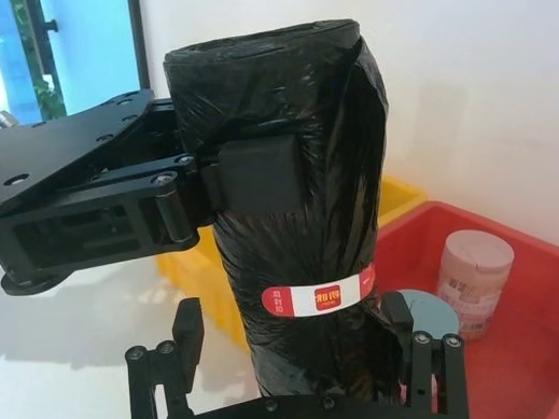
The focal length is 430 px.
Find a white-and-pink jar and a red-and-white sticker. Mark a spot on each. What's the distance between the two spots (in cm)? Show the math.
White-and-pink jar: pixel (475, 277), depth ≈ 30.8 cm
Red-and-white sticker: pixel (321, 297), depth ≈ 11.7 cm
Difference across the image ≈ 13.5 cm
Depth difference = 30.8 - 11.7 = 19.1 cm
Straight-line distance = sqrt(difference across the image^2 + depth difference^2) = sqrt(13.5^2 + 19.1^2) = 23.4 cm
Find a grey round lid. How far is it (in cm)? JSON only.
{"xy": [428, 320], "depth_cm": 25.3}
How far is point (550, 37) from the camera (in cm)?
34.4
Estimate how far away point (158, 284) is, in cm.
39.9
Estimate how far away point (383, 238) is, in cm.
36.1
